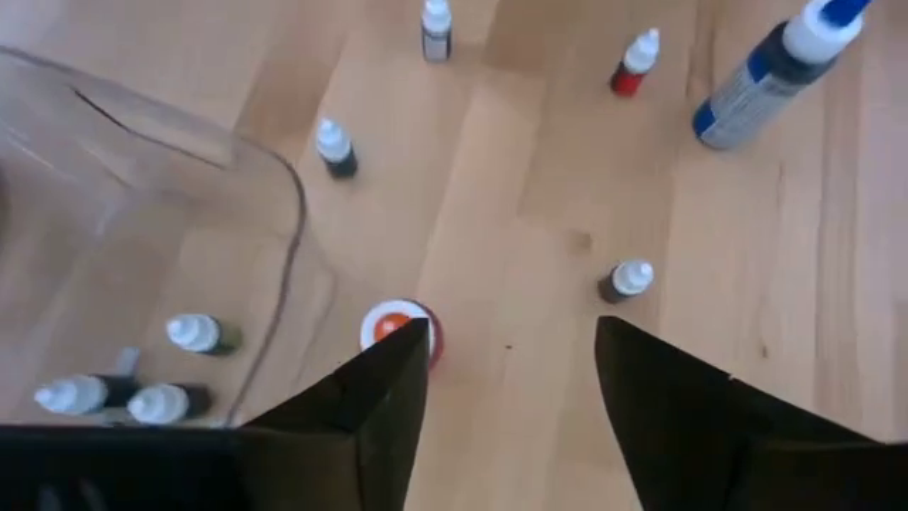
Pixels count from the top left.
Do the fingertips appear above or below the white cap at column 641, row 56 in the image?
Below.
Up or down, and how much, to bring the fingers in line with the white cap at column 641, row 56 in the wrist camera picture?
Up 3.1 inches.
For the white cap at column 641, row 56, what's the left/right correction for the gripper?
Right 4.3 inches.
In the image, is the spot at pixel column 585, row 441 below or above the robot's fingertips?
Below.
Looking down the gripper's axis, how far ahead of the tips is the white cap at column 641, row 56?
9.1 inches.
